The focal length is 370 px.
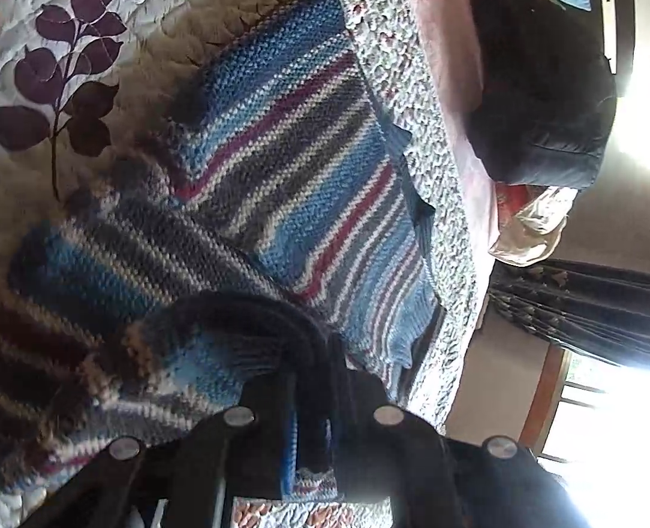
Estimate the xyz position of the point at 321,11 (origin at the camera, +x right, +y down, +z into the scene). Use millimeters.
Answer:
(-1, -164, 200)

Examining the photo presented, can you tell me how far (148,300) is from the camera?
0.167 metres

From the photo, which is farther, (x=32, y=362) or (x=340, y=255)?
(x=340, y=255)

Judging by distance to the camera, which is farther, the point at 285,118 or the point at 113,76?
the point at 285,118

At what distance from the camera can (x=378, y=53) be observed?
0.314 meters

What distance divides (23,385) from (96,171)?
0.337ft

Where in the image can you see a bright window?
(638, 462)

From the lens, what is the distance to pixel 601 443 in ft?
6.240

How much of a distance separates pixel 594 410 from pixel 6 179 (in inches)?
120.08

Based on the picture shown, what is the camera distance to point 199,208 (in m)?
0.179

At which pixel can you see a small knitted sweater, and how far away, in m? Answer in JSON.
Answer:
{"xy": [285, 151], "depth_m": 0.217}

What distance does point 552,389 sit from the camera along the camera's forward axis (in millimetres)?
2154

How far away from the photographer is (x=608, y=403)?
6.464 ft

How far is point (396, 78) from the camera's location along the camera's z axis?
1.158ft

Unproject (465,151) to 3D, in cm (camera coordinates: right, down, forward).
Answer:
(25.3, -20.0, 60.7)

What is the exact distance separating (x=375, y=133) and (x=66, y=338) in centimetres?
25.9

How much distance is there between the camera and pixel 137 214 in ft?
0.492

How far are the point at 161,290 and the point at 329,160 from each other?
14.1 cm

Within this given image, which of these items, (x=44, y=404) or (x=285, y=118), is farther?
(x=285, y=118)
